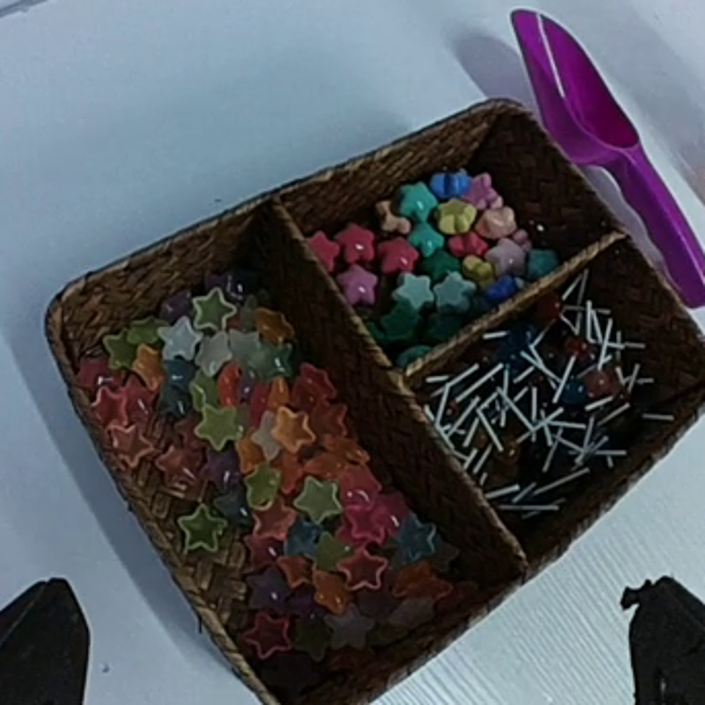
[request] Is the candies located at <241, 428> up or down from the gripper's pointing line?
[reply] down
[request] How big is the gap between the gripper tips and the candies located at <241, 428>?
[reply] approx. 22.3cm
